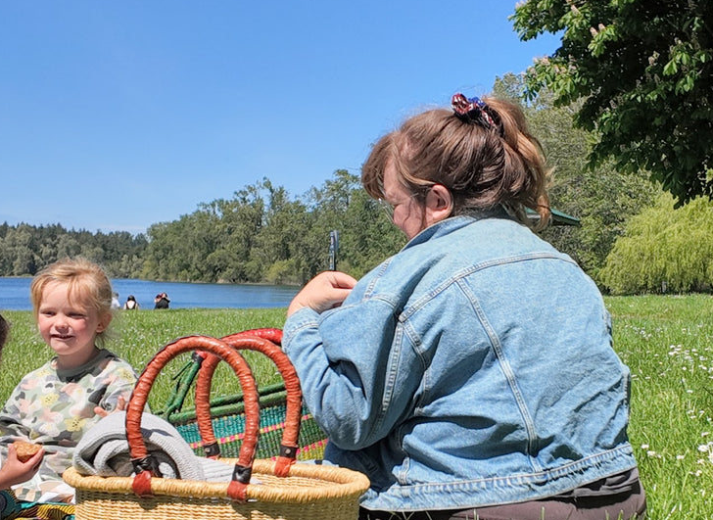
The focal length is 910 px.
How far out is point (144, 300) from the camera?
78160mm

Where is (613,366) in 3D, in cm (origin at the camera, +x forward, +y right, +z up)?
(278, 77, -33)

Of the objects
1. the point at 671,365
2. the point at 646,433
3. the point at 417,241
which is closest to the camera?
the point at 417,241

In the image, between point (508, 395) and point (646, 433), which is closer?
point (508, 395)

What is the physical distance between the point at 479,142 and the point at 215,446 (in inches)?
48.6

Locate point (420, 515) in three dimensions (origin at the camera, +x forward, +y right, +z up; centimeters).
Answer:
(274, 20, -78)

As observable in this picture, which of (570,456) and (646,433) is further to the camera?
(646,433)

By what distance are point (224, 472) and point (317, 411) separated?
315mm

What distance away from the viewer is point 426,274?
2618mm

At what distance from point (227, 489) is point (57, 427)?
2.40 metres

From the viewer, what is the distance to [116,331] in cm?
504

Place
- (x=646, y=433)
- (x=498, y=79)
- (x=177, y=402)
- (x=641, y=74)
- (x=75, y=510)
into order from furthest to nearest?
(x=498, y=79) → (x=641, y=74) → (x=646, y=433) → (x=177, y=402) → (x=75, y=510)

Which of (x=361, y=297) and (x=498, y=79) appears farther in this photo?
(x=498, y=79)

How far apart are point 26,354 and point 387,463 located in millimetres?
7588

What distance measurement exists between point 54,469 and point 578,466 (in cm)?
256

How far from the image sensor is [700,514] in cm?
328

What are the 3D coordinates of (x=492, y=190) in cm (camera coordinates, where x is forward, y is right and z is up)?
(289, 41, 21)

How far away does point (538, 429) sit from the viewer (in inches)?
104

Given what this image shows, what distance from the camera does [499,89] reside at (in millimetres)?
56492

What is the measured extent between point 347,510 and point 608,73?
70.2 feet

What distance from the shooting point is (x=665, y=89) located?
20.6m

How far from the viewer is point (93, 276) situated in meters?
4.36

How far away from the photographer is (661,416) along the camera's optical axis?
5278 millimetres
